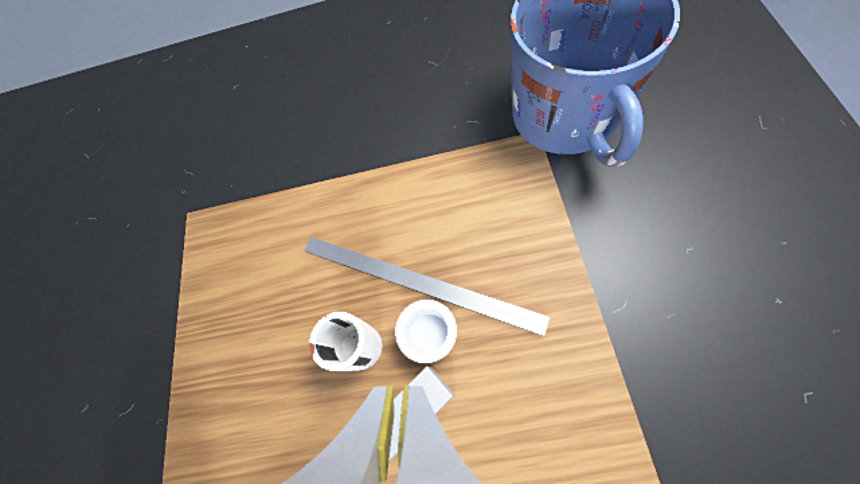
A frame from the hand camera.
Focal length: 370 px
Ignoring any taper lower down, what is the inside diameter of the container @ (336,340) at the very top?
0.025 metres.
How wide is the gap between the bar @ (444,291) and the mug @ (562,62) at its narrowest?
0.099 metres.
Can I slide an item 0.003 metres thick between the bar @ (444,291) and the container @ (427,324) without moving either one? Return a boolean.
True
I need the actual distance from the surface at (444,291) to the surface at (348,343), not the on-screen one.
0.068 metres.
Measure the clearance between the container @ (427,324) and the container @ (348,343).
0.012 metres.
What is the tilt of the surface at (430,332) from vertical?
90 degrees.
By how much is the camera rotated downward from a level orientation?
67 degrees.
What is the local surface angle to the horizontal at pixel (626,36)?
86 degrees.
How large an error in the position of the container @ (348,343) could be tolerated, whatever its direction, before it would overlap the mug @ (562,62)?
0.165 metres.
